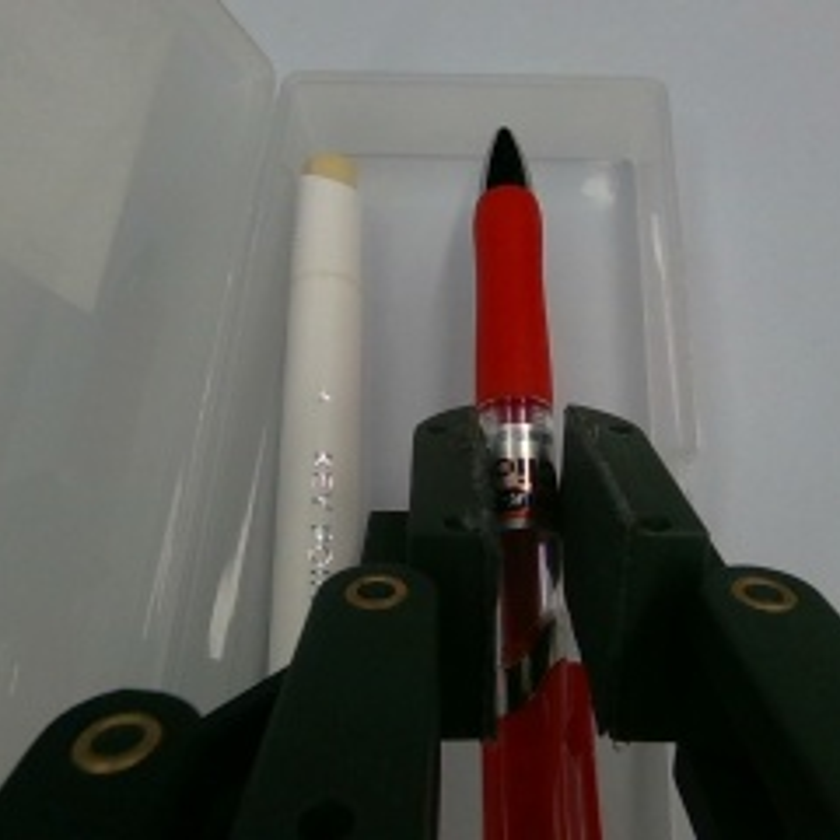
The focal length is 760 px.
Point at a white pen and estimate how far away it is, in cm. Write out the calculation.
Position in the image: (327, 369)
Edge pixels: (285, 410), (362, 414)
Size in the image = √((362 − 285)² + (414 − 410)²) = 77 px
True size ≈ 1.3 cm
Depth = focal length × true size ÷ size in the image = 760 × 1.3 ÷ 77 = 12.8 cm
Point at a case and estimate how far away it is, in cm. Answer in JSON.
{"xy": [652, 264], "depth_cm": 14.7}
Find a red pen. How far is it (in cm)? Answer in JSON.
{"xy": [512, 299], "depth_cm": 9.8}
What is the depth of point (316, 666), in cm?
6.0
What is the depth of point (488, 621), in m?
0.076
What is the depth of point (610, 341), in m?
0.140
